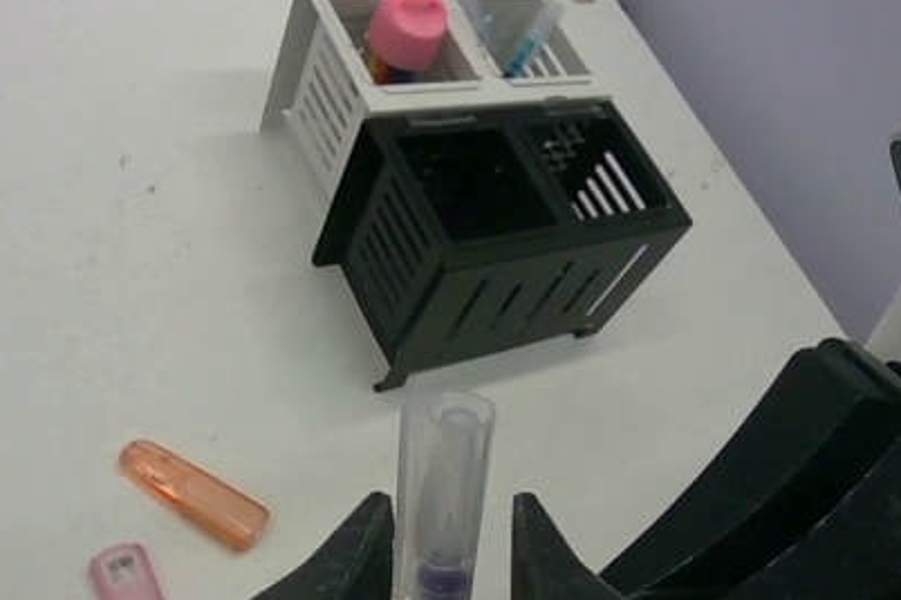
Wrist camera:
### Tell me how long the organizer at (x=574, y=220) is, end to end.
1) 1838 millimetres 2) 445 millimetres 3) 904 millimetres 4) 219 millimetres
4) 219 millimetres

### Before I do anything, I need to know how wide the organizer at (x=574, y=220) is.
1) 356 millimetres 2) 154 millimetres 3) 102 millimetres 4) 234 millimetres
2) 154 millimetres

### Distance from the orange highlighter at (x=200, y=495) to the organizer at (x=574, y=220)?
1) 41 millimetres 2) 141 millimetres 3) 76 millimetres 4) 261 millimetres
4) 261 millimetres

